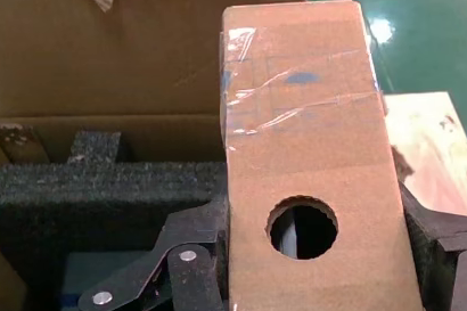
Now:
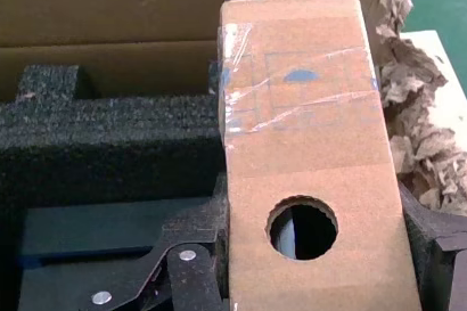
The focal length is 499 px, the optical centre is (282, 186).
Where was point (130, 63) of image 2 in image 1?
[163, 131]
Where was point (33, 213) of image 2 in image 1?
[74, 257]
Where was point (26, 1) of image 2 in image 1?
[83, 82]
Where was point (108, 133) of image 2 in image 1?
[143, 193]
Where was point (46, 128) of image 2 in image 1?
[91, 186]
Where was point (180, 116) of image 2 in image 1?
[203, 180]
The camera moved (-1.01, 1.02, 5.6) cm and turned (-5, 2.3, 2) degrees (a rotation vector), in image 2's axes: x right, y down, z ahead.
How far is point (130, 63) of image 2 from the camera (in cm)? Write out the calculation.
In image 1: (163, 131)
Lens distortion: small
Corrected for the turn = (163, 131) rotated by (5, -2.3, -2) degrees = (137, 90)
Shift in y = 90 - 63 = 27 px
Pixels from centre = 90 - 186 = -96 px
Depth = (focal length × move down - pixels from centre × move ahead) / shift = (499 × 1.02 - (-96) × 5.6) / 27 = (508.98 - (-537.6)) / 27 = 1046.58 / 27 = 38.8 cm
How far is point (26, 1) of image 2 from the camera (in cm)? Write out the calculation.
In image 1: (83, 82)
Lens distortion: small
Corrected for the turn = (83, 82) rotated by (5, -2.3, -2) degrees = (50, 41)
Shift in y = 41 - 1 = 40 px
Pixels from centre = 41 - 186 = -145 px
Depth = (focal length × move down - pixels from centre × move ahead) / shift = (499 × 1.02 - (-145) × 5.6) / 40 = (508.98 - (-812)) / 40 = 1320.98 / 40 = 33.0 cm
